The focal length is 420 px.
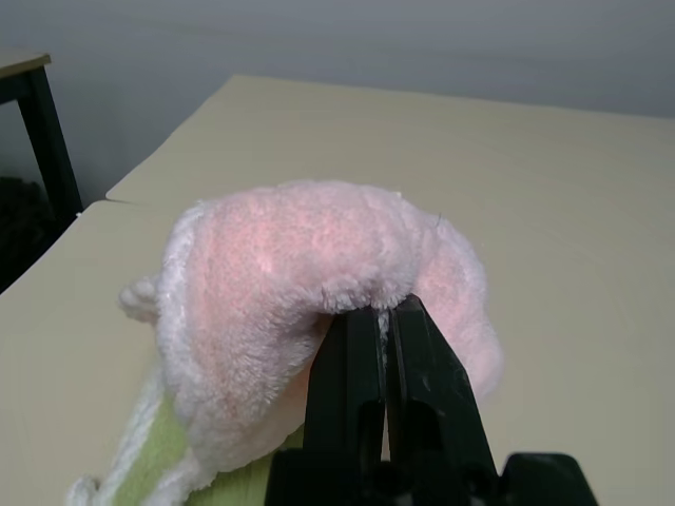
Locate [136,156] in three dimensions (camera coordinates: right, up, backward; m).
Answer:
(-0.543, 0.280, -1.109)

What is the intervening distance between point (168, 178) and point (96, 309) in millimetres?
207

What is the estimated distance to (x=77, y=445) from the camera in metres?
0.20

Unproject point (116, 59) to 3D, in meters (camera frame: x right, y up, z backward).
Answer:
(-0.523, 0.475, -0.966)

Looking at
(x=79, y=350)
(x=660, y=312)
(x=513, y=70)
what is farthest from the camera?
(x=513, y=70)

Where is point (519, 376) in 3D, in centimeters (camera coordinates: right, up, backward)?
(11.7, -7.6, -26.9)

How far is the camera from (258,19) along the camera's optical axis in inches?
34.81

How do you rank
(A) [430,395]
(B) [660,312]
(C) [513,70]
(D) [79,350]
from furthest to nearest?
(C) [513,70], (B) [660,312], (D) [79,350], (A) [430,395]

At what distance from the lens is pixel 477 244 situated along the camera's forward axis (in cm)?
40.1

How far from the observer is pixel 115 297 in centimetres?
29.0

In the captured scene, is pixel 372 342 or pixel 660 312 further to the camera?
pixel 660 312

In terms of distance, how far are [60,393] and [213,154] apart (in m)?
0.35

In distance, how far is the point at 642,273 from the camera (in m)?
0.39

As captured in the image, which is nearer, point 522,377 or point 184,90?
point 522,377

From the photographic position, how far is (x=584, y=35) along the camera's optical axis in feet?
2.76

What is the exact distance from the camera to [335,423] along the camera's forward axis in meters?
0.07

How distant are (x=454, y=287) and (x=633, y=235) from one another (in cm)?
44.0

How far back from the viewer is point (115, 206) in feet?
1.28

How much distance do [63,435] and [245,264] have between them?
0.17 metres

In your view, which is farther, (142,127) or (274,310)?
(142,127)

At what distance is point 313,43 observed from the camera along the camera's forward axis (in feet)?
2.95

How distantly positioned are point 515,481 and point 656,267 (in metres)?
0.44

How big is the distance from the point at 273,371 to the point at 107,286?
242 mm
